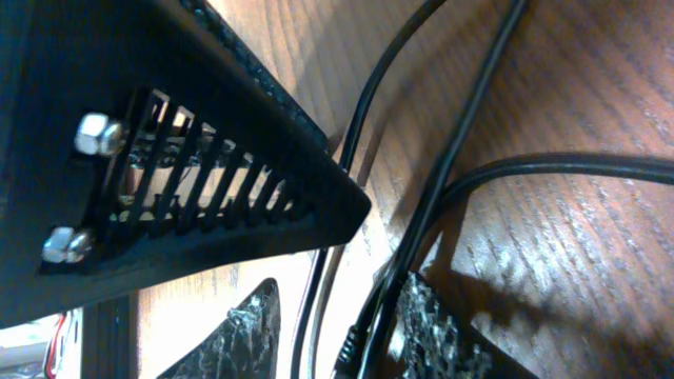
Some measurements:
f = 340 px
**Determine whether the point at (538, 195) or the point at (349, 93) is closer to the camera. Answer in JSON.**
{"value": "point at (538, 195)"}

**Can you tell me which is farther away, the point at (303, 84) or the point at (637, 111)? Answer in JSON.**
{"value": "point at (303, 84)"}

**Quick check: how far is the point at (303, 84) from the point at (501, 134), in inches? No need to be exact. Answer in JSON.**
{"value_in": 3}

